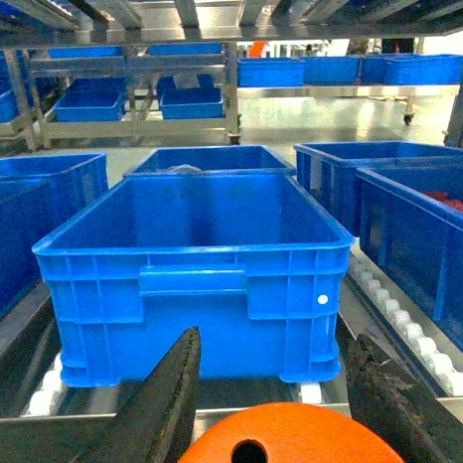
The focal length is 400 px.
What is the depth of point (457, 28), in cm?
97.5
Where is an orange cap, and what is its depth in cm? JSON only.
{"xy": [297, 450], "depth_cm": 6.2}
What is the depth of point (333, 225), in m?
0.457
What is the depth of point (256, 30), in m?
1.031
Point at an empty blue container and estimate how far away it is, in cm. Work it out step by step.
Pixel: (199, 299)
Endpoints: (45, 282), (342, 275)
Apparent size = sqrt((342 - 45)^2 + (282 - 275)^2) = 297 px
True size: about 29.6 cm
Distance = focal length * true size / apparent size = 400 * 29.6 / 297 = 39.9 cm
